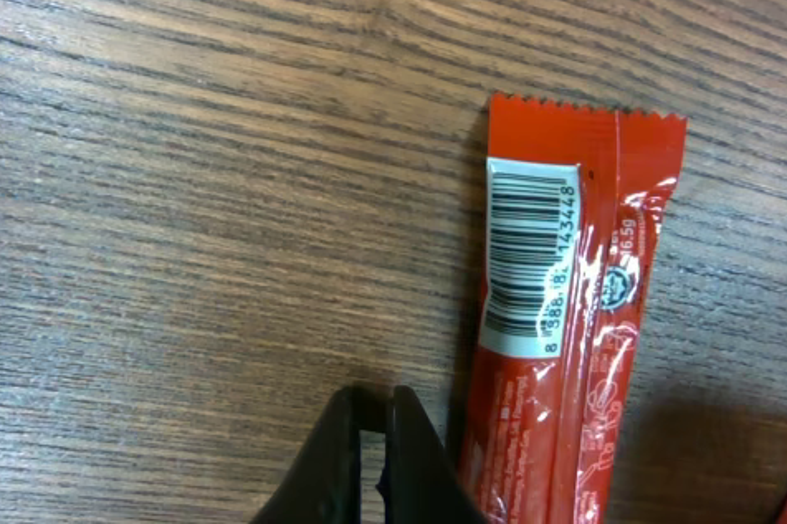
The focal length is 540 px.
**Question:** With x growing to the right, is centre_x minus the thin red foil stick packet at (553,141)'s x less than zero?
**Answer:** Yes.

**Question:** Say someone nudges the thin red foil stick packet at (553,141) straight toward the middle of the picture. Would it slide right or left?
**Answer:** Left.

